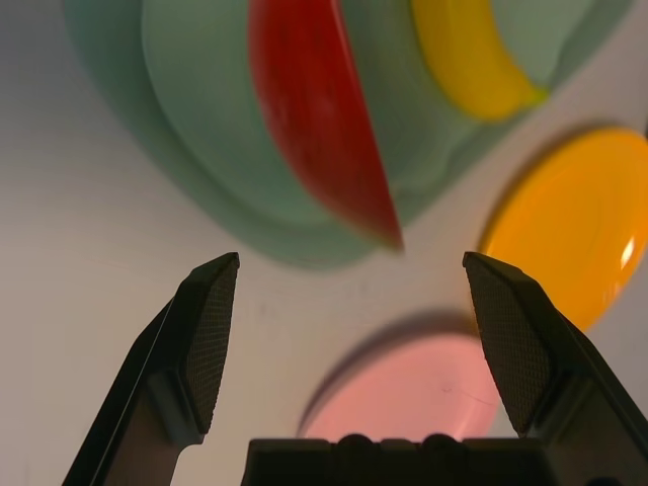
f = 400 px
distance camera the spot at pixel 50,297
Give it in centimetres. 20 centimetres.
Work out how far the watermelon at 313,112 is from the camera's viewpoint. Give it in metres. 0.21 metres.
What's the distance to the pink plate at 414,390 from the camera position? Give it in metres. 0.32 metres.
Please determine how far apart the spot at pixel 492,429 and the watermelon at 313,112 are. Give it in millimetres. 353 millimetres.
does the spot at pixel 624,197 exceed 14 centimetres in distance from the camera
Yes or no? Yes.
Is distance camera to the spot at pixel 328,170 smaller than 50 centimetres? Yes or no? Yes.
